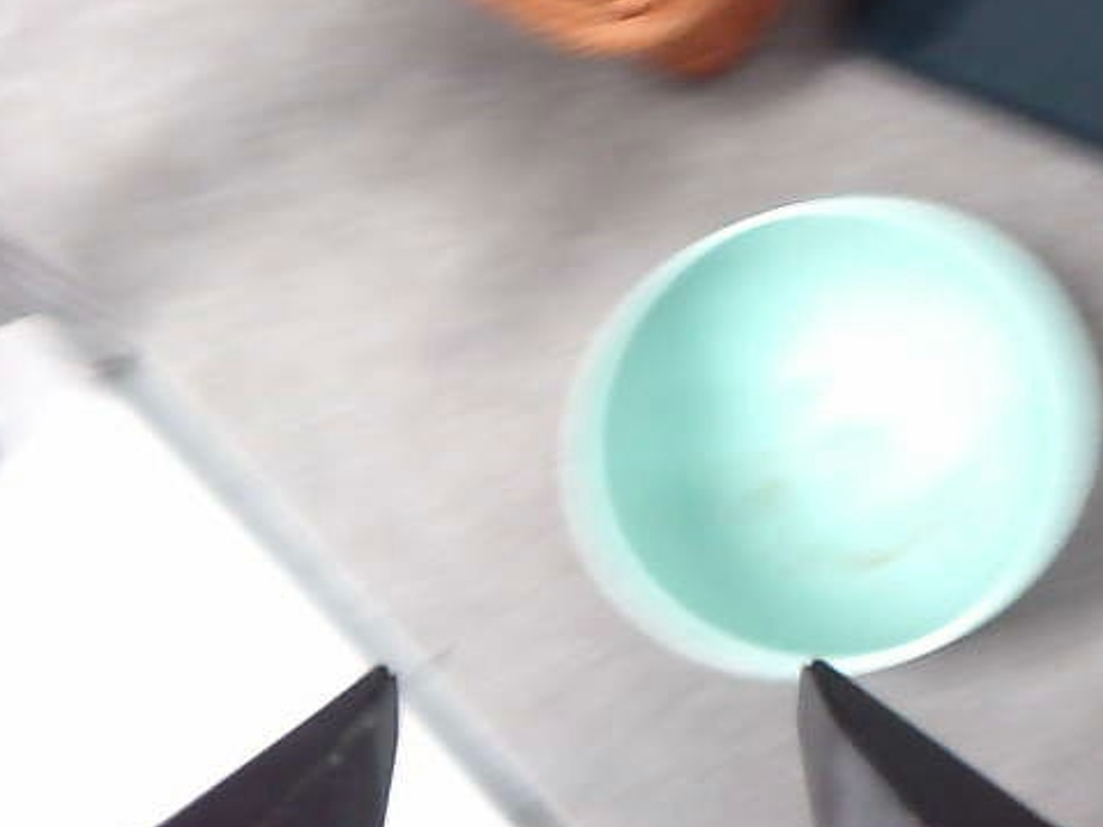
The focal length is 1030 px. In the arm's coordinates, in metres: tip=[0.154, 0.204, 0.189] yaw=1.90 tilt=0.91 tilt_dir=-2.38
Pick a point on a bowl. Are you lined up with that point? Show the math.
Bowl: at (830, 457)
Going straight down, the gripper lands at: (911, 821)
Gap right in the picture: about -0.009 m
Gap up in the picture: about 0.099 m
Picture right, in the arm's axes = (cos(yaw), sin(yaw)) = (cos(1.90), sin(1.90)) = (-0.323, 0.946)
Picture up, in the arm's axes = (-sin(yaw), cos(yaw)) = (-0.946, -0.323)
Move = gap right * picture right + gap up * picture up = -0.009 * (-0.323, 0.946) + 0.099 * (-0.946, -0.323) = (-0.091, -0.040) m
Goal = tip + move = (0.154, 0.204) + (-0.091, -0.040) = (0.063, 0.164) m
Length of the move = sqrt((-0.091)^2 + (-0.040)^2) = 0.099 m
Lined up (within 0.02 m)? 0.099 >= 0.02, so no
